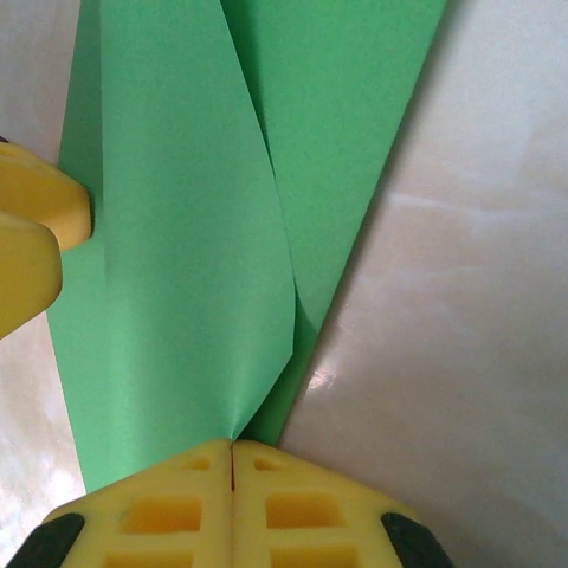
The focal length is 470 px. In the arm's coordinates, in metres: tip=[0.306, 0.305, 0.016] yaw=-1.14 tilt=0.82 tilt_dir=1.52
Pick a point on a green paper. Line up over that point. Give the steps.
Green paper: pixel (173, 314)
Spot straight below the gripper: (246, 456)
Error right in the picture ≈ -0.017 m
Error up in the picture ≈ 0.029 m
Picture right, in the arm's axes = (cos(yaw), sin(yaw)) = (cos(-1.14), sin(-1.14)) = (0.418, -0.909)
Picture up, in the arm's axes = (-sin(yaw), cos(yaw)) = (0.909, 0.418)
Move = error right × picture right + error up × picture up = -0.017 × (0.418, -0.909) + 0.029 × (0.909, 0.418) = (0.019, 0.028) m
Target = tip + move = (0.306, 0.305) + (0.019, 0.028) = (0.325, 0.333) m
Length of the move = √(0.019² + 0.028²) = 0.034 m
Already lined up (within 0.02 m)? 0.034 ≥ 0.02, so no
